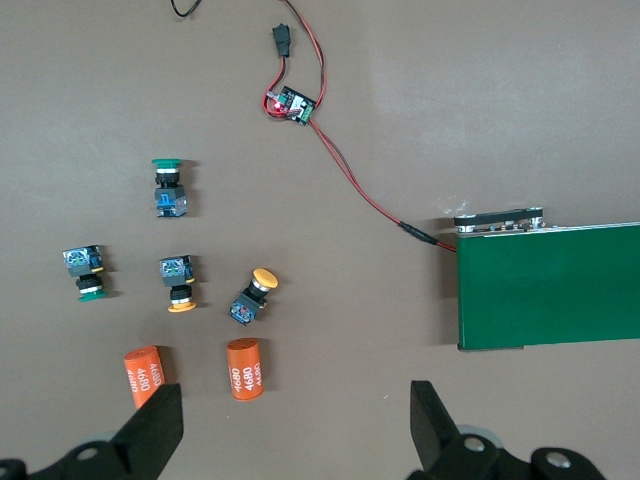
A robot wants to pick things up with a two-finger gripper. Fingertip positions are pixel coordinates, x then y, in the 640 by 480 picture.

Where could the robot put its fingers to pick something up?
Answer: [[73, 246], [107, 298]]

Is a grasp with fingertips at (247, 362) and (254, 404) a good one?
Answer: No

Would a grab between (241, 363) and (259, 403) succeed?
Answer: No

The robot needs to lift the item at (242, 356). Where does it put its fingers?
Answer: [[227, 368], [268, 364]]

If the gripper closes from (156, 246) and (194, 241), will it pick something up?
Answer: No

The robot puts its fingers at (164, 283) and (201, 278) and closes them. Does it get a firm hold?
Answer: Yes

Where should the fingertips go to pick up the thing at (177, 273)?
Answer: [[157, 275], [204, 284]]

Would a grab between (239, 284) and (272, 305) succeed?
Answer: Yes

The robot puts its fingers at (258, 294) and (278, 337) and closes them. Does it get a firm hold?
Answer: No

